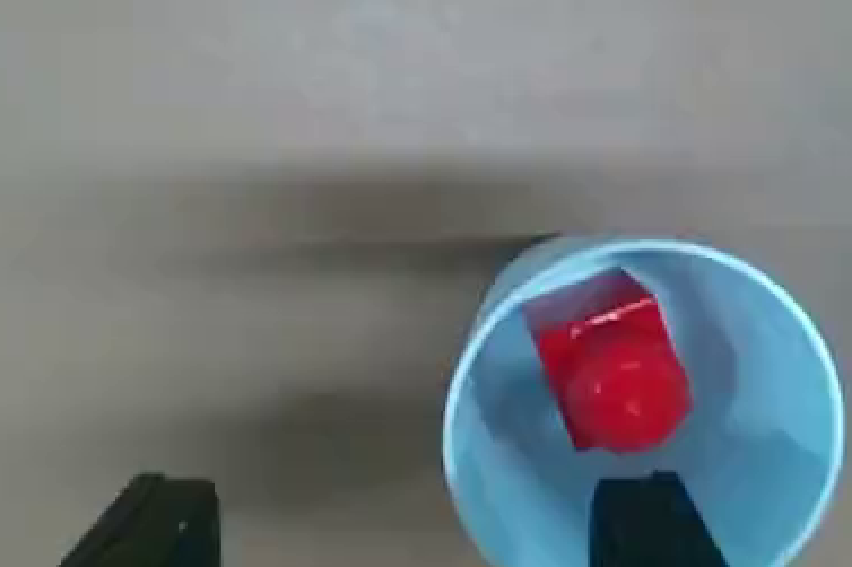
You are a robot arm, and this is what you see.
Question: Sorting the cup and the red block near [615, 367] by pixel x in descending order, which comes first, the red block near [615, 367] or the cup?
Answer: The cup

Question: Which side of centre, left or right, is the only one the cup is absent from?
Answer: Left

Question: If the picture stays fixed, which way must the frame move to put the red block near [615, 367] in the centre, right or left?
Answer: Right

